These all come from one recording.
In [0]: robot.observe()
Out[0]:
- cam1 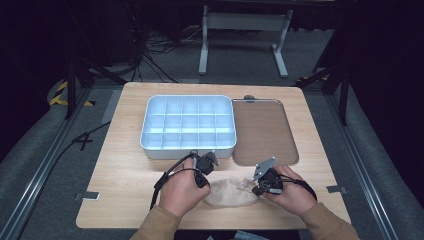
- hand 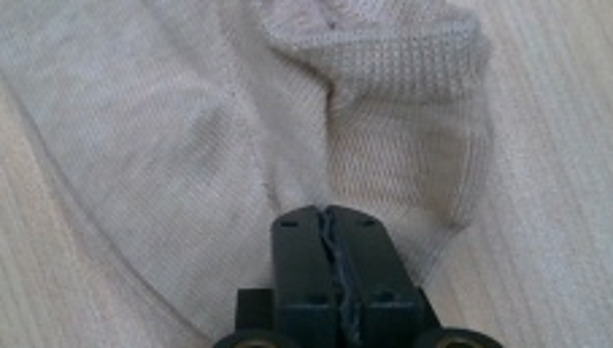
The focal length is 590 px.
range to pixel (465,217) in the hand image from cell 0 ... 10.7 centimeters
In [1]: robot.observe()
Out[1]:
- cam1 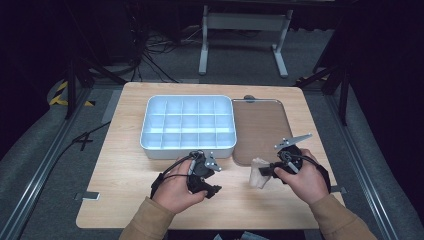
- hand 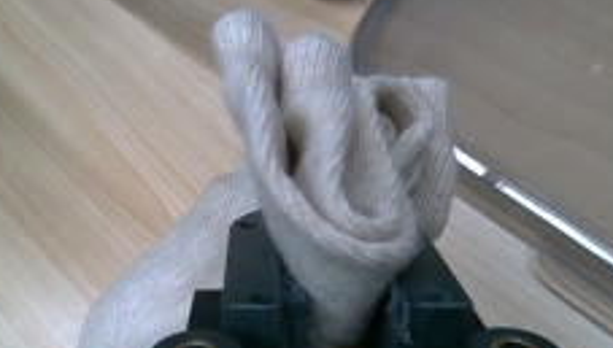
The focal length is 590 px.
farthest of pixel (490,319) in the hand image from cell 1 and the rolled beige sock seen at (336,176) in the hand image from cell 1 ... pixel (490,319) in the hand image from cell 1
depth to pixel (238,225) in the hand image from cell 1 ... 9.5 centimeters
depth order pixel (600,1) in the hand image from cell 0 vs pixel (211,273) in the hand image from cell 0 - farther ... pixel (600,1) in the hand image from cell 0
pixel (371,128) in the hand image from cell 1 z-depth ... 8.7 centimeters
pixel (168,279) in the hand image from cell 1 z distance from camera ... 9.9 centimeters
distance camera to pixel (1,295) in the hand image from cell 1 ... 21.0 centimeters
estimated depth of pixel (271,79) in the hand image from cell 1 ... 8.4 centimeters
